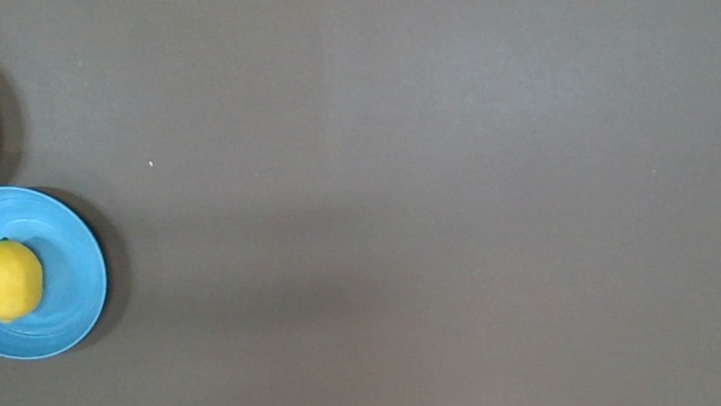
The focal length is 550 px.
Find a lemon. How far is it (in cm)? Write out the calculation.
Position in the image: (7, 275)
Edges: (6, 240), (6, 321)
Size in pixels = 321 - 240 = 81 px
Real size ≈ 8.7 cm
Depth = focal length · real size / size in pixels = 550 · 8.7 / 81 = 59.1 cm
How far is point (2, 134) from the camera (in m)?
0.61
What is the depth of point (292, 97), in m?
0.60
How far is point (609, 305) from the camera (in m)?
0.64
